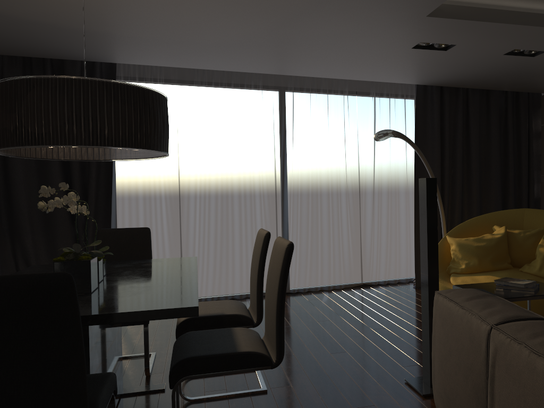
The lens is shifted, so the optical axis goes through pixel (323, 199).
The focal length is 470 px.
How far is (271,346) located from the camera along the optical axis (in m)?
2.27

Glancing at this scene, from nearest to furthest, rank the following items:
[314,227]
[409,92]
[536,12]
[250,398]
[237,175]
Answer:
[250,398] → [536,12] → [237,175] → [314,227] → [409,92]

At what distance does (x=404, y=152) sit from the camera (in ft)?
20.1

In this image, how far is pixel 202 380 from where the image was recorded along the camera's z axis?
302 cm

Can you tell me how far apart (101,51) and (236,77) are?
156 centimetres

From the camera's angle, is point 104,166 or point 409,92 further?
point 409,92

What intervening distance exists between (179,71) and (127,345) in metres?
2.94

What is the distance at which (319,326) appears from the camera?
4210 mm

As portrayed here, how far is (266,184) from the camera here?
5.49 metres

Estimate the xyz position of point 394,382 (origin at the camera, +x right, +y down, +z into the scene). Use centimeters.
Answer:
(45, 114, 292)

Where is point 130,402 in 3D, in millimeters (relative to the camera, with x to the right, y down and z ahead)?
(-1115, 1178, 2705)

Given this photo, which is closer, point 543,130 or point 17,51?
point 17,51

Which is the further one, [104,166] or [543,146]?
[543,146]

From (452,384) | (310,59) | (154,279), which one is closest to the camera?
(452,384)

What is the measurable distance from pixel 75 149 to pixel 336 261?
157 inches

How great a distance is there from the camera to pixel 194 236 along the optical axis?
5.17m

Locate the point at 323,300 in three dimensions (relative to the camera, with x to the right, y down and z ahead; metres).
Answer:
(0.00, 1.14, 5.23)

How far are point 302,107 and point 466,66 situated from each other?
1.95 metres

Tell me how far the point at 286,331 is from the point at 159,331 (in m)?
1.14

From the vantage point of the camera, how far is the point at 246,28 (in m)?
3.67

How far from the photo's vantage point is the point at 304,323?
431cm

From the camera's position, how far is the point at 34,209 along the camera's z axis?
179 inches

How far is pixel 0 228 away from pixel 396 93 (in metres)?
4.68
